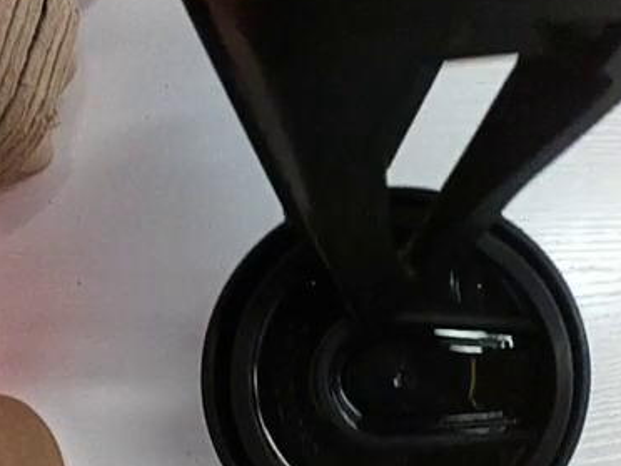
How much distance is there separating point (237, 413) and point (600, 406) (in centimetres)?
15.7

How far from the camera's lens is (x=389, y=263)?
9.2cm

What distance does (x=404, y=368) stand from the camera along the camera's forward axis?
11.2 centimetres

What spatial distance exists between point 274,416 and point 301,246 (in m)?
0.036

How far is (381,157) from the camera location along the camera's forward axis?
0.063 meters

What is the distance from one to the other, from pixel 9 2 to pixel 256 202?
124 millimetres

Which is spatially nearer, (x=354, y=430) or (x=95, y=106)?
(x=354, y=430)

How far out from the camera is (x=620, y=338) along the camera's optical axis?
0.202 metres

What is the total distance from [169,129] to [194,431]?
0.128m

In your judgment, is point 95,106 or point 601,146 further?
point 95,106

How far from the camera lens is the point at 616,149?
219 millimetres

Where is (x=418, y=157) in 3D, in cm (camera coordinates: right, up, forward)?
(4.4, 3.1, 22.8)

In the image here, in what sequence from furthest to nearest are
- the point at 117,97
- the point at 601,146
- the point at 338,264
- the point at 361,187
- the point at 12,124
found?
the point at 117,97, the point at 601,146, the point at 12,124, the point at 338,264, the point at 361,187

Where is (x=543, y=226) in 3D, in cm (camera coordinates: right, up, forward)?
(9.3, 0.3, 21.6)

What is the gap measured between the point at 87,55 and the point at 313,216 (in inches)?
9.18

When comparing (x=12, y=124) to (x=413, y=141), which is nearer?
(x=12, y=124)

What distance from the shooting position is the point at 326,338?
11.3 centimetres

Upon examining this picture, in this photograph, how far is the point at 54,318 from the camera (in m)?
0.231

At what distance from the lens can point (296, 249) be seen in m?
0.119

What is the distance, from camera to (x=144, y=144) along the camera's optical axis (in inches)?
9.61

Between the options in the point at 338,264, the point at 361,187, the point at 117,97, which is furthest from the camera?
the point at 117,97

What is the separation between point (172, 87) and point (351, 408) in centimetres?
18.5

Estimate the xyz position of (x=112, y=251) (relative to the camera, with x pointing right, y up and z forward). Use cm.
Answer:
(-8.5, -0.8, 23.5)
